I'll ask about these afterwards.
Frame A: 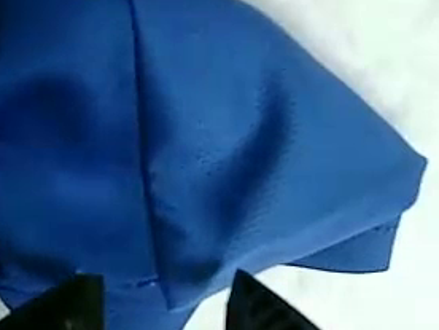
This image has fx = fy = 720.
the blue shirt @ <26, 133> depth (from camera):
12cm.
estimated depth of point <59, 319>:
12cm.
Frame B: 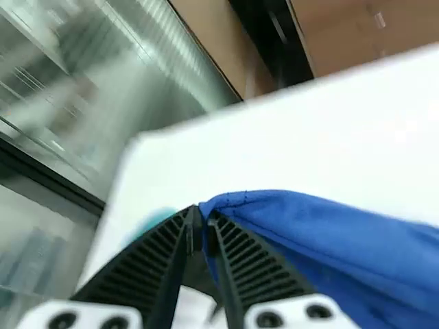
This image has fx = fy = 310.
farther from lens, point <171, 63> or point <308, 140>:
Point <171, 63>.
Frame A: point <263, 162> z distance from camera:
13cm.
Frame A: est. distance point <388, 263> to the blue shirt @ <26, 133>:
10cm.
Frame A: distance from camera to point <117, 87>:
12cm.
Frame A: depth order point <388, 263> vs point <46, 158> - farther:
Point <388, 263>.
